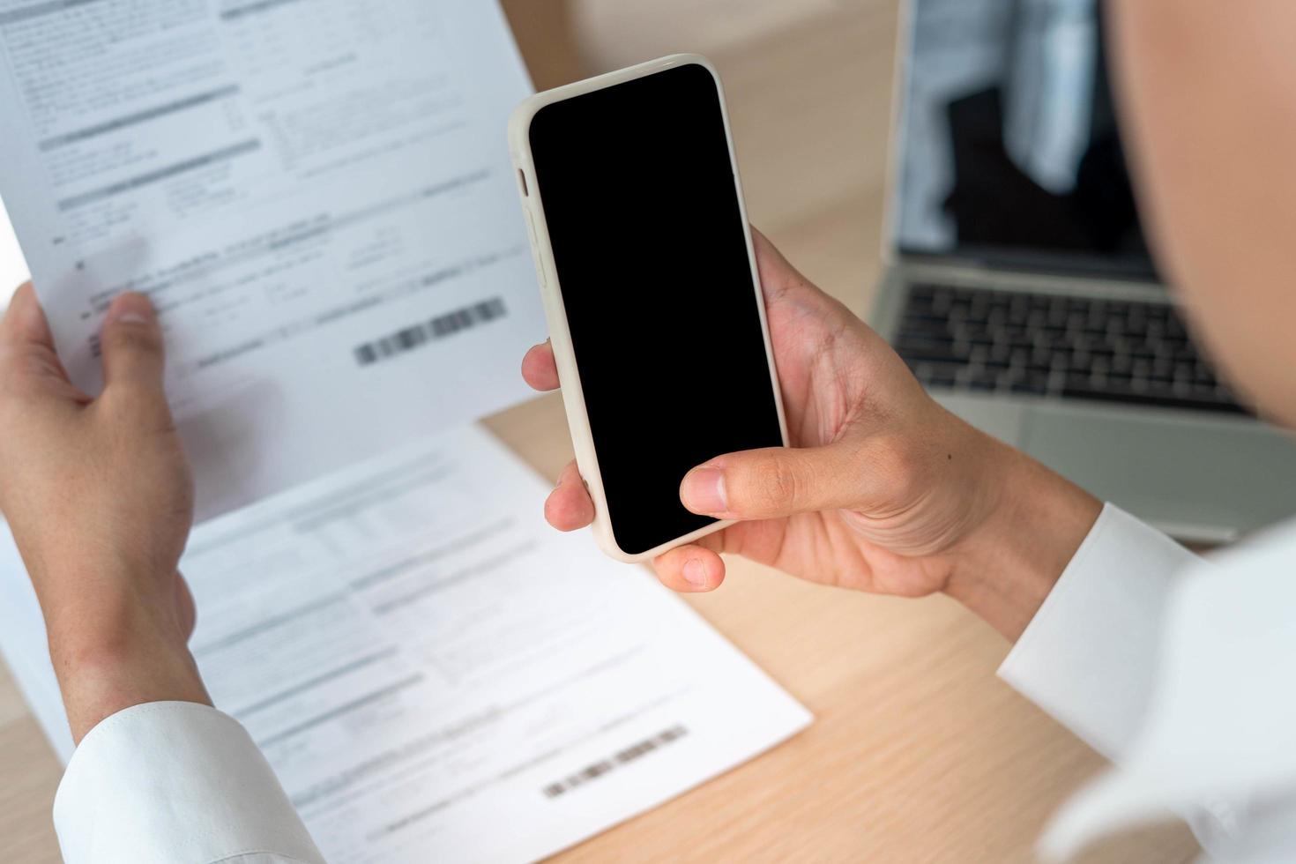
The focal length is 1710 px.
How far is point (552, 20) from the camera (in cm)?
74.5
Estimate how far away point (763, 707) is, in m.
0.558
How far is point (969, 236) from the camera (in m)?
0.739
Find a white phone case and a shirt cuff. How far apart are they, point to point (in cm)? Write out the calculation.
White phone case: pixel (554, 292), depth ~ 50.5 cm
Shirt cuff: pixel (1100, 631), depth ~ 54.0 cm
Offset in the image plane ~ 20.0 cm
Depth offset = 54.0 - 50.5 = 3.5 cm
Distance = sqrt(offset in the image plane**2 + depth offset**2) = sqrt(20.0**2 + 3.5**2) = 20.3 cm
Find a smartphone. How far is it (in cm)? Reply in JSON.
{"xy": [645, 292], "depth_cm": 51.8}
